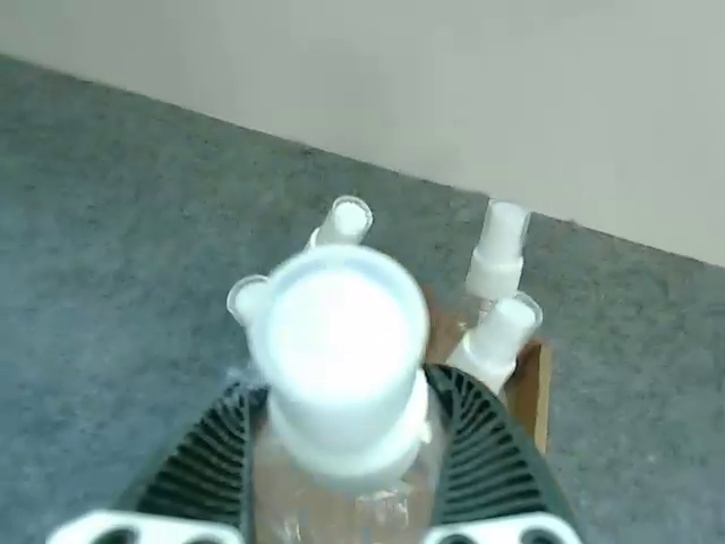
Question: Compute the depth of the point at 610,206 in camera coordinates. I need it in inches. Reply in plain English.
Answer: In this image, the depth of the point at 610,206 is roughly 15.5 inches.

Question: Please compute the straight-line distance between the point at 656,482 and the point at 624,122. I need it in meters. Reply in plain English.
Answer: The point at 656,482 and the point at 624,122 are 0.226 meters apart.

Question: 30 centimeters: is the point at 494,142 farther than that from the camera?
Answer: Yes

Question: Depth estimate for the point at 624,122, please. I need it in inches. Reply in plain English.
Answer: The point at 624,122 has a depth from the camera of 13.6 inches.

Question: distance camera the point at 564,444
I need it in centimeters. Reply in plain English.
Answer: The estimated depth of the point at 564,444 from the camera is 29.8 centimeters.

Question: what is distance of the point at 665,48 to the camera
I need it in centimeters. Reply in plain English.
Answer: The point at 665,48 has a depth from the camera of 30.6 centimeters.

